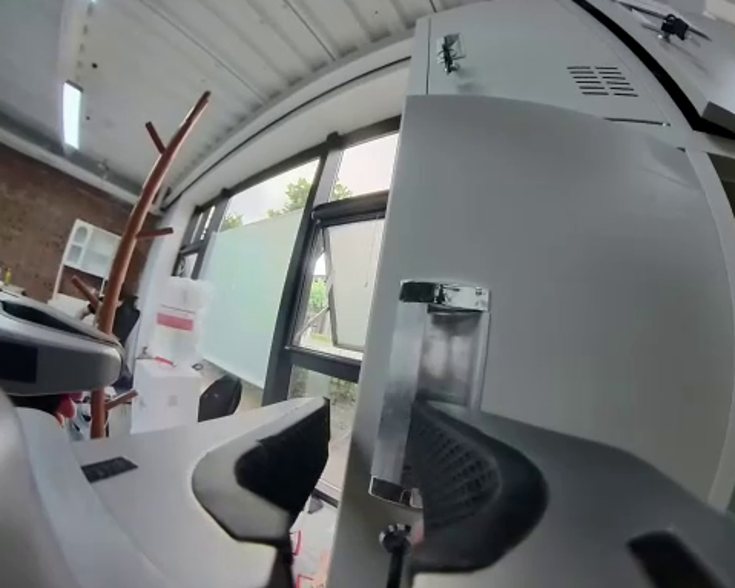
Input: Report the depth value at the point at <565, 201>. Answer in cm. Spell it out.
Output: ten centimetres
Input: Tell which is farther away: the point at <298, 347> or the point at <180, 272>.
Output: the point at <180, 272>
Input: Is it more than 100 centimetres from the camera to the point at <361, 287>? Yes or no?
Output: yes
